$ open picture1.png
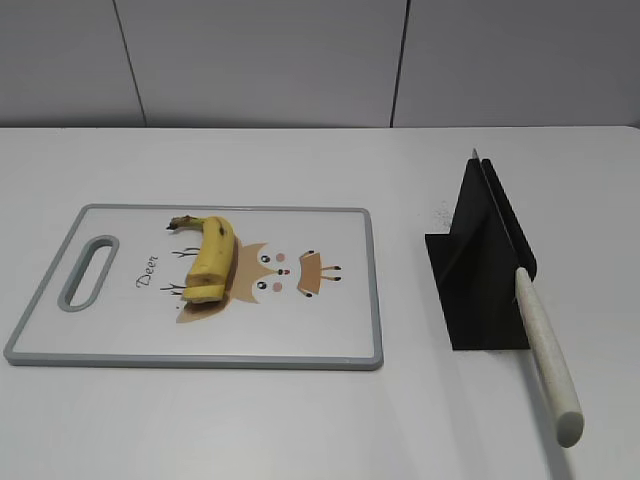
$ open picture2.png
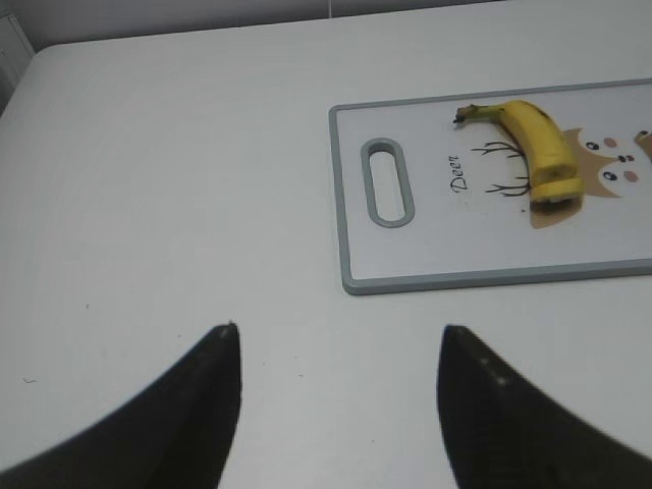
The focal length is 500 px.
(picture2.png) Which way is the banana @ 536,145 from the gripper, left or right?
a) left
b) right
b) right
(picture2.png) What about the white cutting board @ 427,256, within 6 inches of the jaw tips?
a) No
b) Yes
a) No
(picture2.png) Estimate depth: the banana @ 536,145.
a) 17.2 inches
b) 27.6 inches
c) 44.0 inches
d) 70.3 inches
a) 17.2 inches
